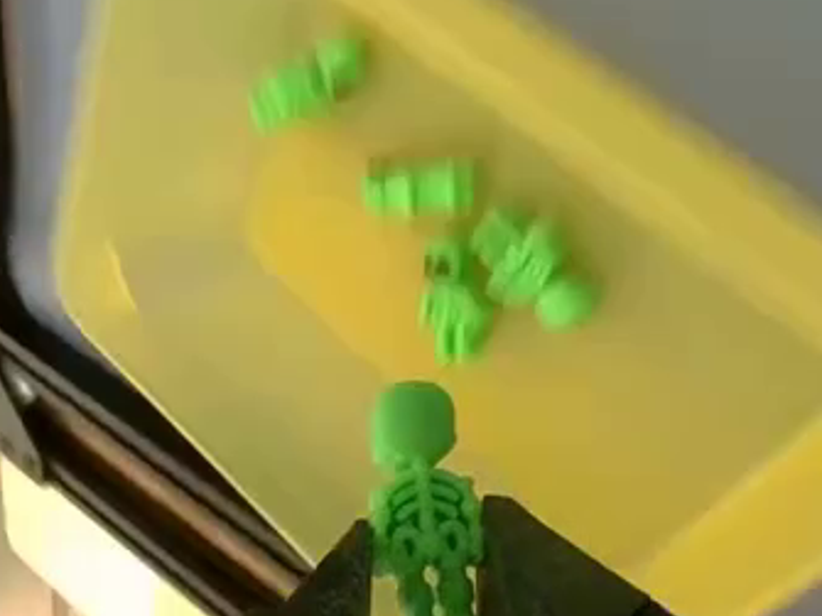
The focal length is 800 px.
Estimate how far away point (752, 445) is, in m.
0.192
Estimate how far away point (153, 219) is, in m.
0.245
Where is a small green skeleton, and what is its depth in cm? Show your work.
Location: (423, 506)
Endpoints: (371, 518), (478, 509)
Span in pixels = √((478 − 371)² + (518 − 509)²) = 107 px
Actual span ≈ 1.3 cm
Depth = focal length × actual span ÷ span in pixels = 800 × 1.3 ÷ 107 = 9.7 cm
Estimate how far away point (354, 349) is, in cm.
26.0
